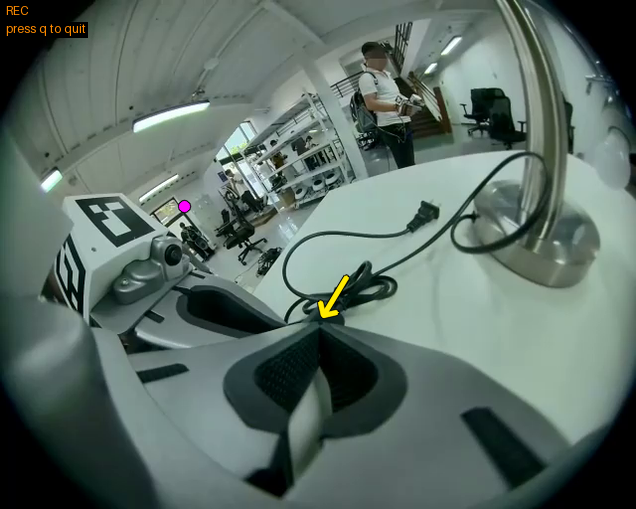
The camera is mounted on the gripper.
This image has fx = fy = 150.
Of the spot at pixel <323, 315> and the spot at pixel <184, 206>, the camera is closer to the spot at pixel <323, 315>.
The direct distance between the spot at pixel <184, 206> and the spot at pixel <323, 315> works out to 5.81 meters.
